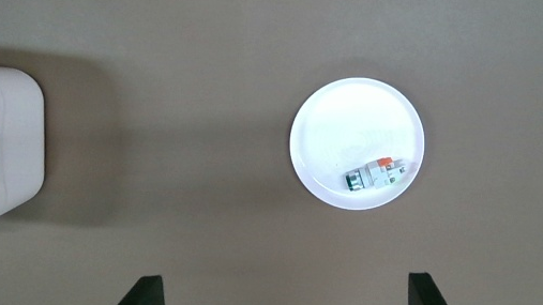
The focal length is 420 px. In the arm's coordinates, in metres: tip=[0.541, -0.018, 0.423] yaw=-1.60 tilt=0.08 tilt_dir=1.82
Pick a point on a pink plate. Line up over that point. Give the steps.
Pink plate: pixel (344, 125)
Going straight down, the gripper lands at: (325, 132)
Offset right in the picture ≈ 0.026 m
Offset up in the picture ≈ 0.010 m
Picture right, in the arm's axes = (cos(yaw), sin(yaw)) = (cos(-1.60), sin(-1.60)) = (-0.029, -1.000)
Picture up, in the arm's axes = (-sin(yaw), cos(yaw)) = (1.000, -0.029)
Move = offset right * picture right + offset up * picture up = 0.026 * (-0.029, -1.000) + 0.010 * (1.000, -0.029) = (0.009, -0.026) m
Target = tip + move = (0.541, -0.018) + (0.009, -0.026) = (0.550, -0.044) m
Distance to move = sqrt(0.009^2 + (-0.026)^2) = 0.028 m
Lined up before the move (within 0.02 m)? 0.028 >= 0.02, so no
